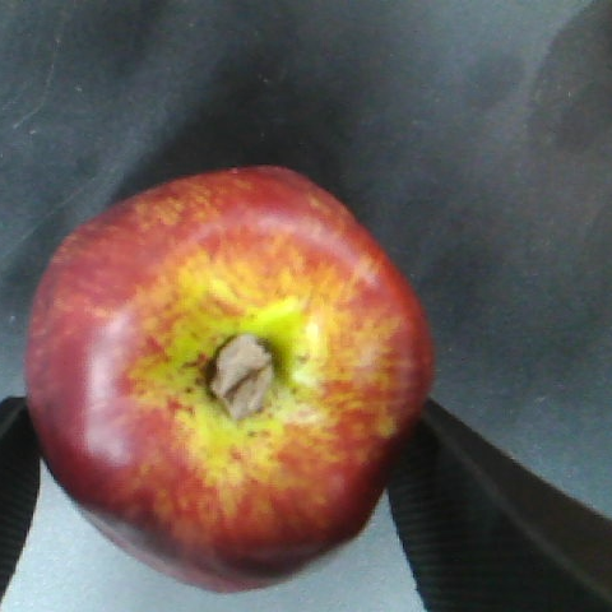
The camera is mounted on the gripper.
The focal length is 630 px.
Q: Quick one: is the dark apple under 100 mm wide? (yes/no)
A: Yes.
Q: Estimate the distance between the camera and the dark apple. (in millimeters) Digits only.
A: 98
